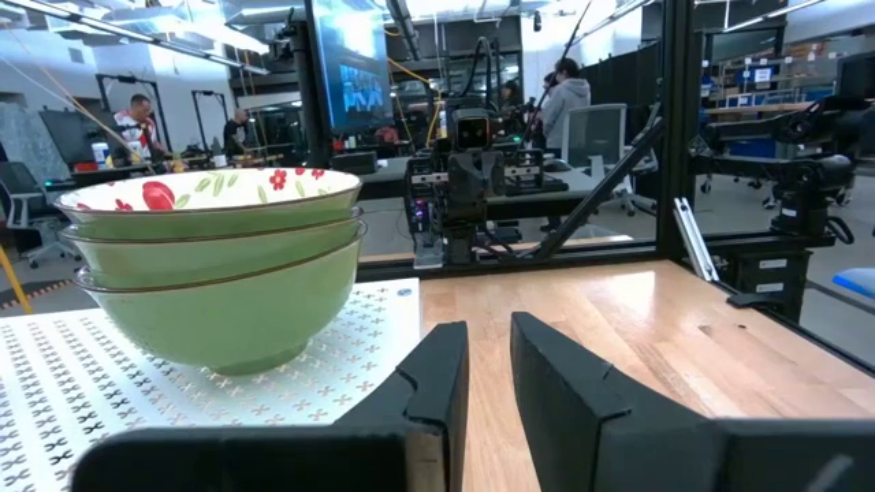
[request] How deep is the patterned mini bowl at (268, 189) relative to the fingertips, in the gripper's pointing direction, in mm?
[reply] 142 millimetres
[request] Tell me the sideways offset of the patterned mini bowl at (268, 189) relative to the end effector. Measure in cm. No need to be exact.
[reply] 11 centimetres left
